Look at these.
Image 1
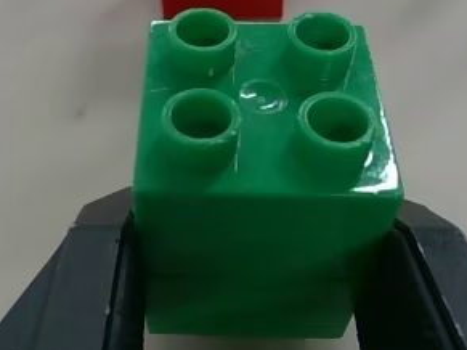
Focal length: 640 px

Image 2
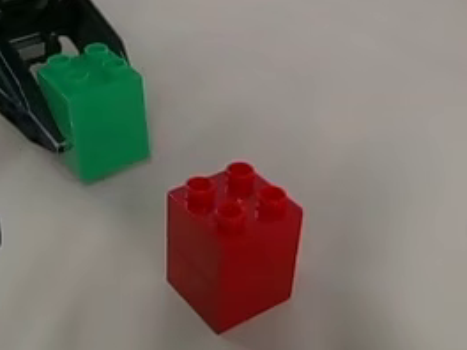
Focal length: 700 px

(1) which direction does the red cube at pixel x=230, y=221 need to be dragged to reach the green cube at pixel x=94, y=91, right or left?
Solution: Left.
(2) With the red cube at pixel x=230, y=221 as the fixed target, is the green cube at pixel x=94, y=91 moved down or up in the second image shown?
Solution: Down.
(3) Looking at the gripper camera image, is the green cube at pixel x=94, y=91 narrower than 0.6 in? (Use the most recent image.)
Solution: No.
